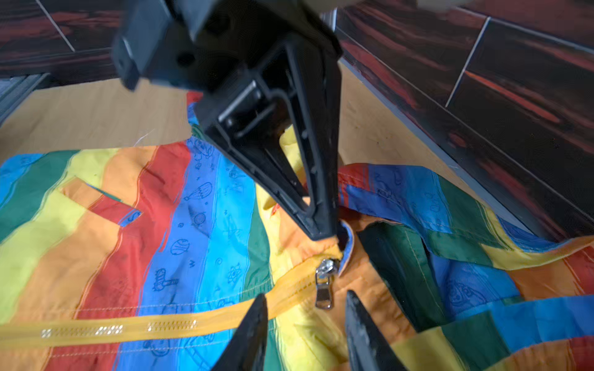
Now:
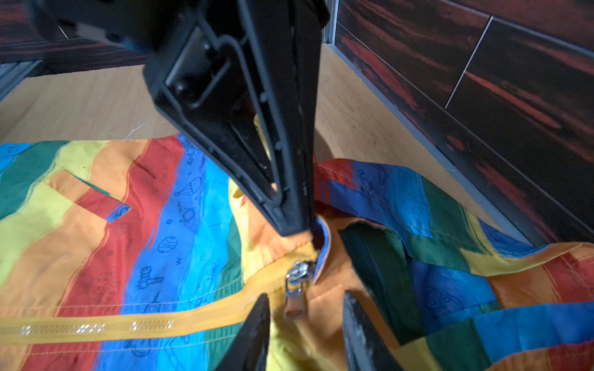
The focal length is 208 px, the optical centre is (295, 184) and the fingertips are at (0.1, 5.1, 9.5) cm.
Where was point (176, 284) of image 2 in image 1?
[192, 285]
